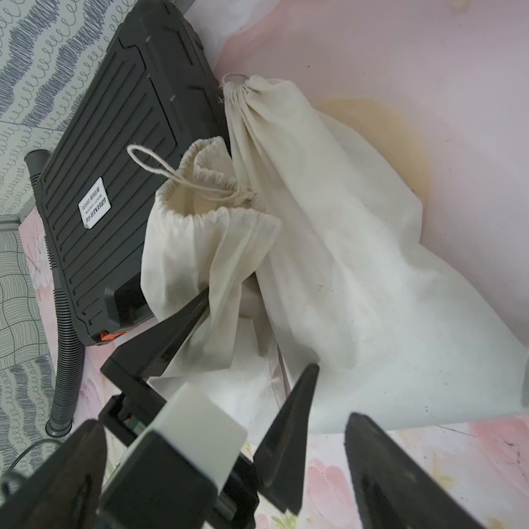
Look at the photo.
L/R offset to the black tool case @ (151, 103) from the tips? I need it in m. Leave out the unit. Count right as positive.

-0.076

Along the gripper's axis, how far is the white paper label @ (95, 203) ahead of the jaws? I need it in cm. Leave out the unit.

32.9

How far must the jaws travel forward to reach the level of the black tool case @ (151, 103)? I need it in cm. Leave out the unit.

28.5

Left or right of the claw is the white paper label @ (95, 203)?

left

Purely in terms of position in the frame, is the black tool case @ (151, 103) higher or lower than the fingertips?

higher

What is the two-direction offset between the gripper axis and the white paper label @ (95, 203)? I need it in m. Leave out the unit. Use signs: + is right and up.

(-0.170, -0.034)

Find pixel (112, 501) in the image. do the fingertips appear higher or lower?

higher

